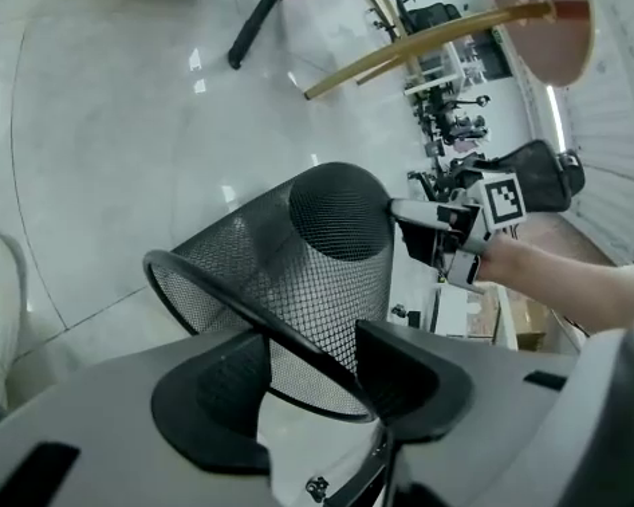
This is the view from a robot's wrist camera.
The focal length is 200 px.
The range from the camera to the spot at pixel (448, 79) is 148.6 cm.
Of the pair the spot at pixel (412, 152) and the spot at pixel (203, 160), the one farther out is the spot at pixel (412, 152).
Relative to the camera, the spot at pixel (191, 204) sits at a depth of 23.8 cm.
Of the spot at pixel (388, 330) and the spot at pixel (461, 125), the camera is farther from the spot at pixel (461, 125).
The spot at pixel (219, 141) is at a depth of 26.4 cm.
